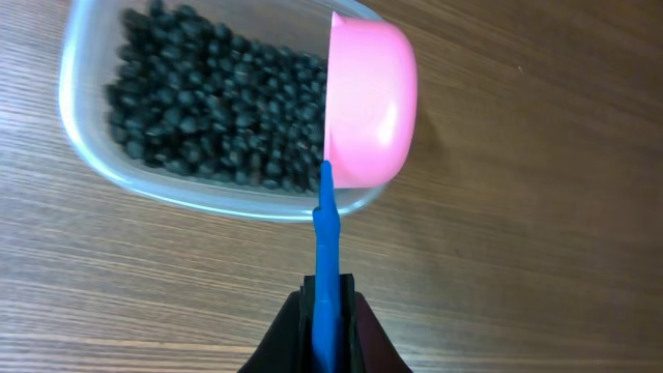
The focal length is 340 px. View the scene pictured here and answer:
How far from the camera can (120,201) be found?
0.698 ft

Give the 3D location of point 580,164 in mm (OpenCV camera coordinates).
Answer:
(242, -21, 319)

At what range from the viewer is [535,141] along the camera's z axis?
304 mm

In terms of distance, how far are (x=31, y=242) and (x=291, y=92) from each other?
7.13 inches

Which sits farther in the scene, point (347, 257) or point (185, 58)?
point (347, 257)

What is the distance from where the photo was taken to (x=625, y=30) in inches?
13.21

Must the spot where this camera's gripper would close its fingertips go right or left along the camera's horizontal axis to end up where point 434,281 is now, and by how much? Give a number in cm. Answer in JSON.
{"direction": "right", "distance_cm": 8.8}

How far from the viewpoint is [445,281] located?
278 mm

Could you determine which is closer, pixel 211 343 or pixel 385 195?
pixel 211 343

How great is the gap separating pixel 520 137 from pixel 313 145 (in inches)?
7.93

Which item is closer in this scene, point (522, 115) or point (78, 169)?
point (78, 169)

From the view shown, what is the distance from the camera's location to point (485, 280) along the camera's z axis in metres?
0.289

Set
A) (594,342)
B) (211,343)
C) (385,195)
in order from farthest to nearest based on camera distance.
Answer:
(594,342), (385,195), (211,343)

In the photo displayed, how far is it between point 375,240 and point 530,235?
15.3cm

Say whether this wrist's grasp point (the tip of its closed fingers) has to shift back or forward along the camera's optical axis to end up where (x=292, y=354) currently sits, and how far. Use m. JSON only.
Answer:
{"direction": "back", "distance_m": 0.032}

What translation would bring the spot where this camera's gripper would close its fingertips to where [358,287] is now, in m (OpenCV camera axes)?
(0.024, 0.043, 0.162)

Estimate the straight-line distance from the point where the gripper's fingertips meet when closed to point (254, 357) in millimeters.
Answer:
37

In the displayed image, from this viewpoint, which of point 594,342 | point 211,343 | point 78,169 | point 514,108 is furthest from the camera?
point 594,342

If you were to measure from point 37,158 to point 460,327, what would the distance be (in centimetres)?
32.8

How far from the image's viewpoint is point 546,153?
30.7cm

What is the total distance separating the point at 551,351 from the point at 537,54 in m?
0.275

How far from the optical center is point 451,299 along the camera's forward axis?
0.279 meters

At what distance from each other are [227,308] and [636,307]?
1.312 ft

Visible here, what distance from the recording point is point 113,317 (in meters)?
0.212

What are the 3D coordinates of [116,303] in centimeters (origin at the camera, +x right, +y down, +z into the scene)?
(-13.5, 7.5, 21.2)

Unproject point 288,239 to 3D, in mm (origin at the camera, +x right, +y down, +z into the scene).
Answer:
(-28, 39, 242)

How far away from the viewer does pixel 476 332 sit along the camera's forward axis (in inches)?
11.28
